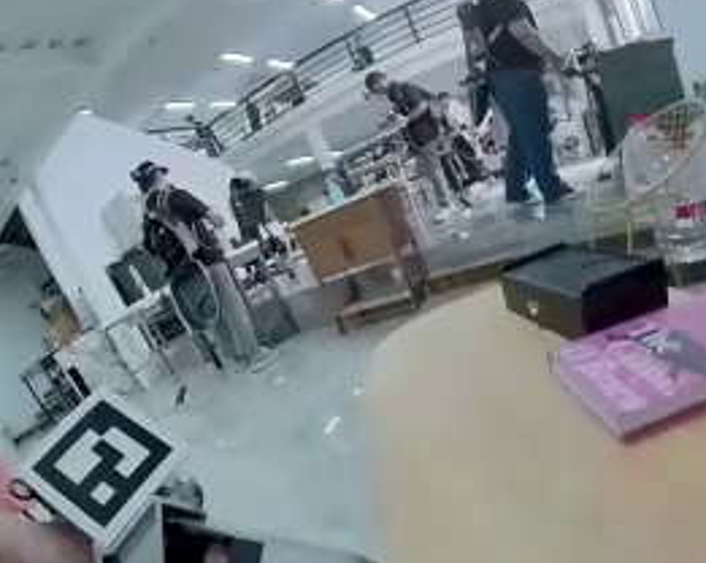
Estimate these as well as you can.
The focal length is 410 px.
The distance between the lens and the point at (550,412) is 0.387 m.
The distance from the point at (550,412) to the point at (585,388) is 0.046 m.
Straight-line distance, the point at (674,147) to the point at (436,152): 2.791 m.
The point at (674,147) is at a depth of 1.526 m.
